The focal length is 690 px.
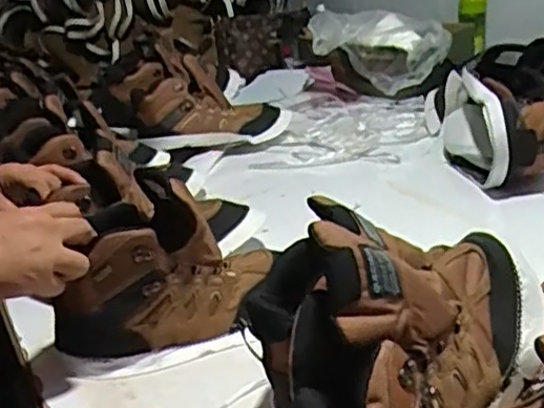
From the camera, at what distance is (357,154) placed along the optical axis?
1208mm

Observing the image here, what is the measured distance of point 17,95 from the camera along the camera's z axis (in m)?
1.31

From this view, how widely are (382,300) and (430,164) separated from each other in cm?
76.5

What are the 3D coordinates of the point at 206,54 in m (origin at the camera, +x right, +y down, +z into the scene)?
(-0.177, -0.405, 1.879)

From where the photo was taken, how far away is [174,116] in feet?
4.11

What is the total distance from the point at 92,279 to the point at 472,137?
65.7 centimetres

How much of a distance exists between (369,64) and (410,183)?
1.405 ft

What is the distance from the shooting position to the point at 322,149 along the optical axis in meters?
1.21

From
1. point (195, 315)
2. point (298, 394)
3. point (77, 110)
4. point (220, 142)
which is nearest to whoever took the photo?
point (298, 394)

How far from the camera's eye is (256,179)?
121.7cm

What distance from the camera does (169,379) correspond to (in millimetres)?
652

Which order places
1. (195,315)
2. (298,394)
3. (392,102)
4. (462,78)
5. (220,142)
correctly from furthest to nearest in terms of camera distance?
(392,102), (220,142), (462,78), (195,315), (298,394)

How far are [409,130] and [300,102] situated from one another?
14.80 inches

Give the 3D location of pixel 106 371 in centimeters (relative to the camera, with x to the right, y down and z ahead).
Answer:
(-16.0, 16.3, 66.6)

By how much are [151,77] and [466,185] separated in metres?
0.61

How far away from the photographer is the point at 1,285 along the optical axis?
1.893ft

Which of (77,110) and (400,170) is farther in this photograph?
(400,170)

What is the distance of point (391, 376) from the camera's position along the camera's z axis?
0.42 meters

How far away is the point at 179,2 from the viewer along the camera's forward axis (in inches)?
81.29

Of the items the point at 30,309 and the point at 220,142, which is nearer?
the point at 30,309

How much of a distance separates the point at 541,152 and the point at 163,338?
59.8cm

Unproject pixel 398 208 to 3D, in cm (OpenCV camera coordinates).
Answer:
(21.1, 0.7, 114.3)

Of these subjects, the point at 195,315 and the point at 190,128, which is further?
the point at 190,128
